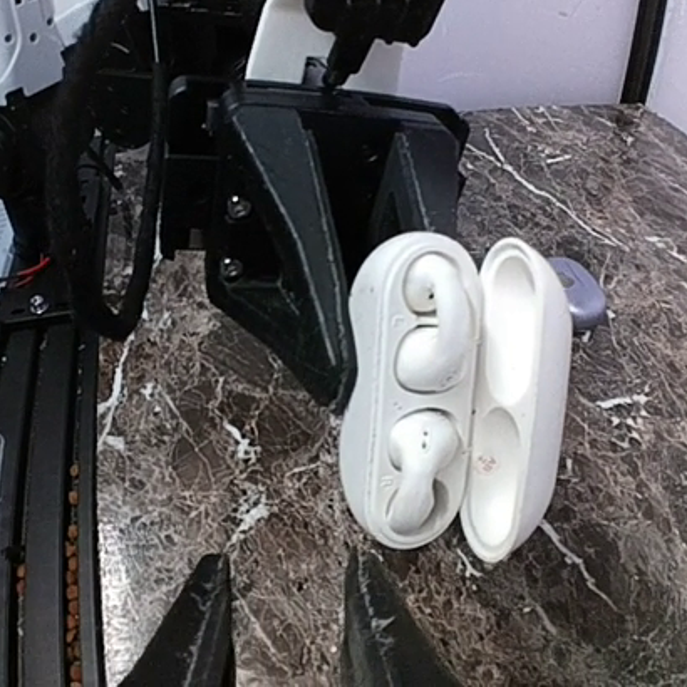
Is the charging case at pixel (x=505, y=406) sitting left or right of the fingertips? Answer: Right.
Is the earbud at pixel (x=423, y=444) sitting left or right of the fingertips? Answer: Right.
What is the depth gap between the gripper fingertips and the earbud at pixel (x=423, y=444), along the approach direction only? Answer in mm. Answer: 20 millimeters.
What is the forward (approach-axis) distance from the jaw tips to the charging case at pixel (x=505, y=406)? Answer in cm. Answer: 2.2 centimeters.
